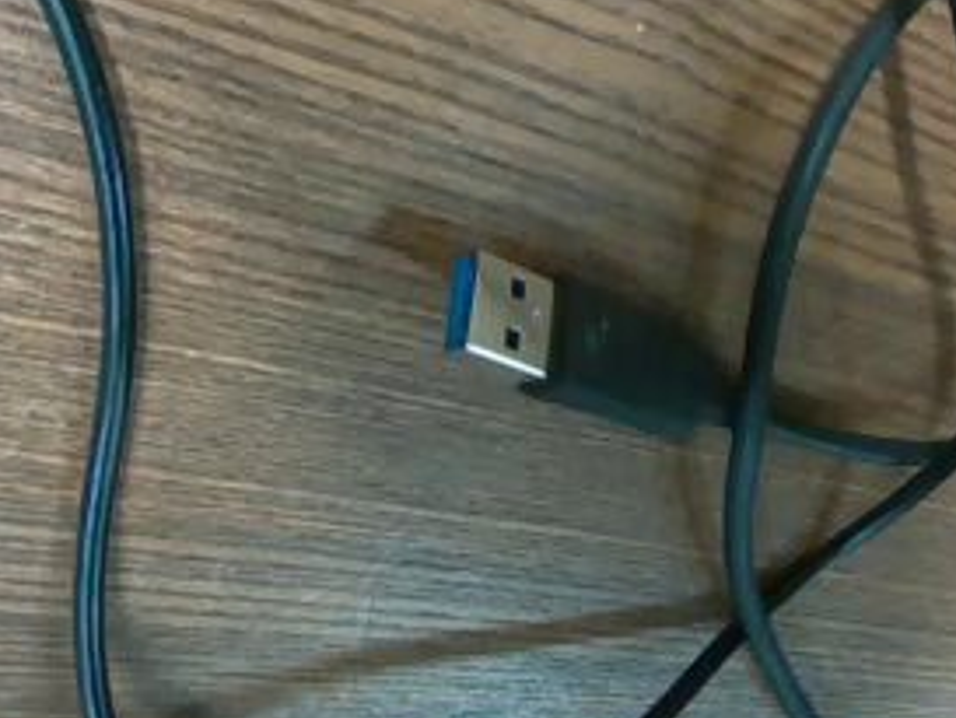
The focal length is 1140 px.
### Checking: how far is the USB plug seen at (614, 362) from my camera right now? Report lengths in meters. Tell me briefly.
The camera is separated from the USB plug seen at (614, 362) by 0.148 meters.

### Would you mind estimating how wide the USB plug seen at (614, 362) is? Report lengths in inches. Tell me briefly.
To grasp the USB plug seen at (614, 362), the gripper must open about 0.6 inches.

